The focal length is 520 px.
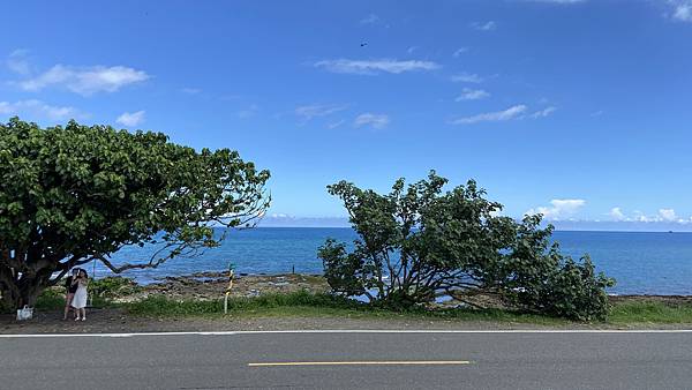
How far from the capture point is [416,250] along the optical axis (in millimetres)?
13586

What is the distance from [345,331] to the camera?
10.2 metres

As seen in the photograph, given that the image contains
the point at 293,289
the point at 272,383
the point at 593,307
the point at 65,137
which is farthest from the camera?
the point at 293,289

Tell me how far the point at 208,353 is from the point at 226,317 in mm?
3865

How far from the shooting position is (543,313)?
13547mm

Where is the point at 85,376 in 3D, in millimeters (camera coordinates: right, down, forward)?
(-3311, 2313, 6637)

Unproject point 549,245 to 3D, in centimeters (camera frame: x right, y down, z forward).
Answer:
(549, 135, 1405)

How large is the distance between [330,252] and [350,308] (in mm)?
1698

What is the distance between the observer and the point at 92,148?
10234mm

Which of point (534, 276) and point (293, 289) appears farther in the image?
point (293, 289)

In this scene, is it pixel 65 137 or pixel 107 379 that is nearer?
pixel 107 379

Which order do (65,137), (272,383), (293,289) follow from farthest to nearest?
(293,289)
(65,137)
(272,383)

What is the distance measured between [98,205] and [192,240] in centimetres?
206

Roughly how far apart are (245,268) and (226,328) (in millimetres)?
40800

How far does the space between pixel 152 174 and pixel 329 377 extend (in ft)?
21.0

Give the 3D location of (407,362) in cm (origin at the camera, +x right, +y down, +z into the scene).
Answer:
(90, 245, 761)

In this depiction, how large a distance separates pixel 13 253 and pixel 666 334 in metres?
14.2

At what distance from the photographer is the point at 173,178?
11.1 metres

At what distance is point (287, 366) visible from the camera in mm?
7262

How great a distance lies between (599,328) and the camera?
460 inches

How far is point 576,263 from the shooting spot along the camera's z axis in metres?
13.8

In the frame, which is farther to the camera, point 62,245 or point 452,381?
point 62,245

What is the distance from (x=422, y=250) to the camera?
13.5m
